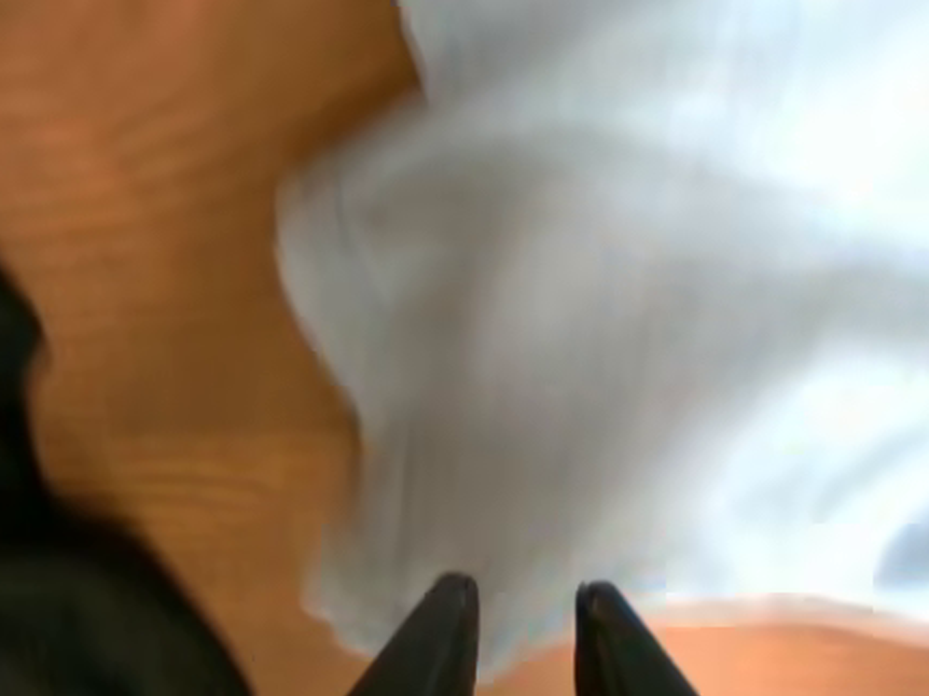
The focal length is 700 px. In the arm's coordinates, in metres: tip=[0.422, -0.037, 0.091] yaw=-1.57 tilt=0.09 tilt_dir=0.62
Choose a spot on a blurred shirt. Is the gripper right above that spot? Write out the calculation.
Blurred shirt: at (703, 341)
Spot straight below the gripper: (548, 351)
Offset right in the picture: about 0.041 m
Offset up in the picture: about 0.004 m
Picture right, in the arm's axes = (cos(yaw), sin(yaw)) = (cos(-1.57), sin(-1.57)) = (0.001, -1.000)
Picture up, in the arm's axes = (-sin(yaw), cos(yaw)) = (1.000, 0.001)
Move = offset right * picture right + offset up * picture up = 0.041 * (0.001, -1.000) + 0.004 * (1.000, 0.001) = (0.004, -0.041) m
Target = tip + move = (0.422, -0.037) + (0.004, -0.041) = (0.426, -0.078) m
Length of the move = sqrt(0.004^2 + (-0.041)^2) = 0.041 m
Lined up (within 0.02 m)? 0.041 >= 0.02, so no
